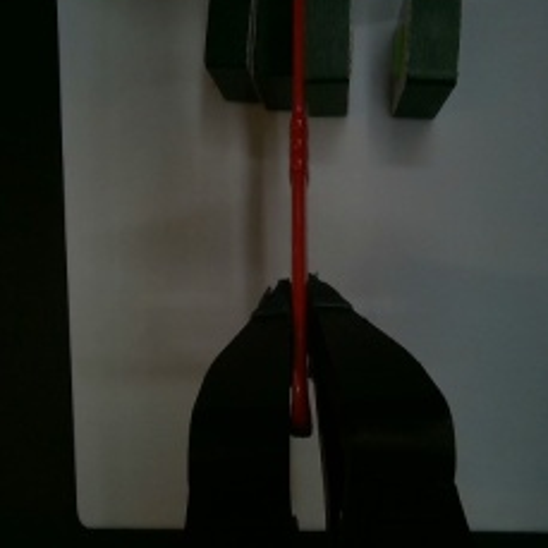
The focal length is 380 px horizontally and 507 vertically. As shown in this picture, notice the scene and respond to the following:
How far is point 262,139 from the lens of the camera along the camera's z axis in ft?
0.703

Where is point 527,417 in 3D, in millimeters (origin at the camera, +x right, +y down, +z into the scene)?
(131, 55, 194)

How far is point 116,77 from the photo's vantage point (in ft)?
0.749

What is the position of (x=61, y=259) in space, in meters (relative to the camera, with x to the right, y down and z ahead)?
(-0.133, -0.007, 0.231)

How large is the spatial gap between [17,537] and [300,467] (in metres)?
0.180

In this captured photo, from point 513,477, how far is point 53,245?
11.01 inches

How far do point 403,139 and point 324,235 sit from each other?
5.8cm

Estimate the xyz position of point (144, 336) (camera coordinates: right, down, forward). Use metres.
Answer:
(-0.076, 0.028, 0.221)

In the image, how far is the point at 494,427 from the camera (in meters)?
0.196

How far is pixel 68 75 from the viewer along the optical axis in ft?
0.766

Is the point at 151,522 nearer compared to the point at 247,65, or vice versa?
the point at 247,65

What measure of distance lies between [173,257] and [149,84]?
80mm

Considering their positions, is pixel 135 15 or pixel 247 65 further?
pixel 135 15

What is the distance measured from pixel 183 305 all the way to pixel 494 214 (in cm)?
17.4

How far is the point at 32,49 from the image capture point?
23.9 centimetres

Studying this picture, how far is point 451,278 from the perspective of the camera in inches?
7.88

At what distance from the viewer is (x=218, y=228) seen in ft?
0.711

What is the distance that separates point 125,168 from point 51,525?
0.170 metres

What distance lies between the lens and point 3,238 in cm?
23.8

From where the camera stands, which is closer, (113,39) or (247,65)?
(247,65)

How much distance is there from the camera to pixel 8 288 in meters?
0.236
